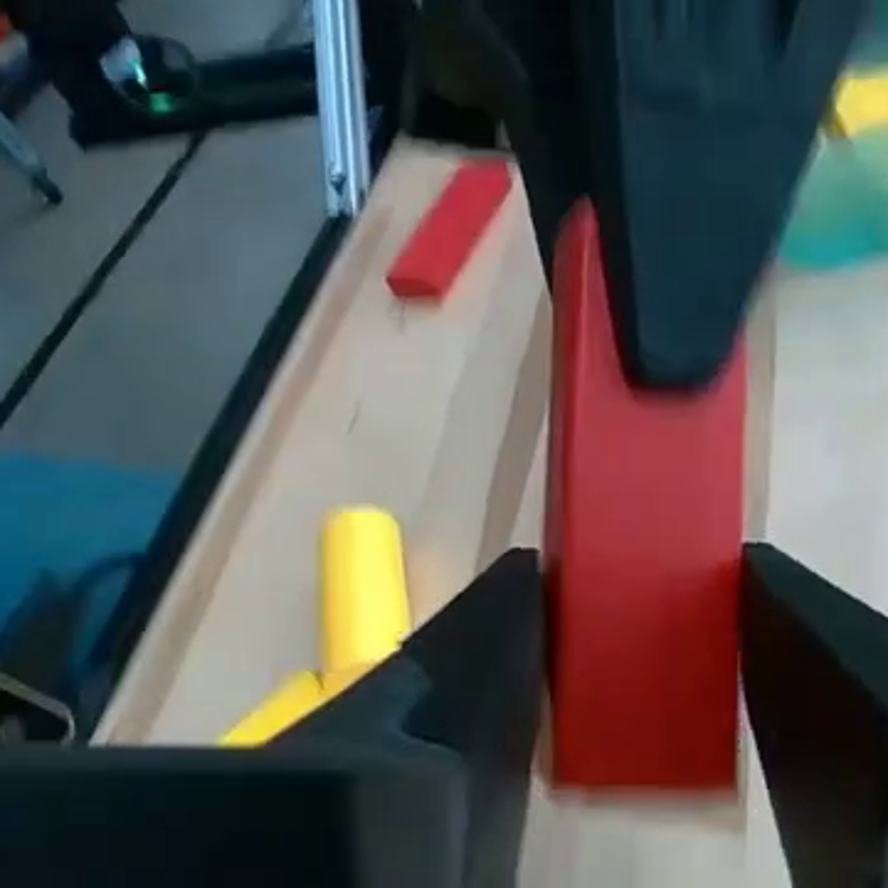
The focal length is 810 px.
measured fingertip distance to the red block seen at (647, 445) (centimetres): 2
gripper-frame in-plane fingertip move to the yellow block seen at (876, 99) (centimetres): right 14 / up 8
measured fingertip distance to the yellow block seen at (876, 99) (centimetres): 33
